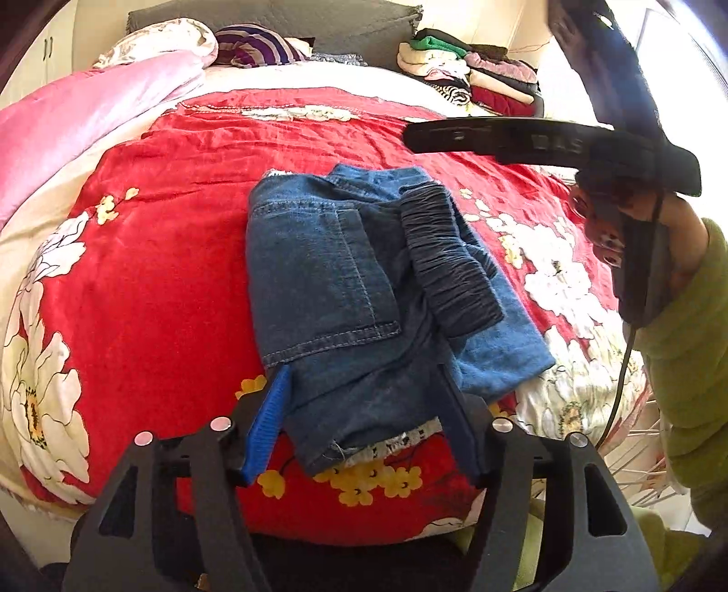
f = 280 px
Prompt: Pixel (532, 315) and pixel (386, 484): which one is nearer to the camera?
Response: pixel (386, 484)

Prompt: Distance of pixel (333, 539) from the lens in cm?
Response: 12

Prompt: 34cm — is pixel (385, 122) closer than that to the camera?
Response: No

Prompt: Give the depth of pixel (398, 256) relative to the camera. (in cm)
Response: 16

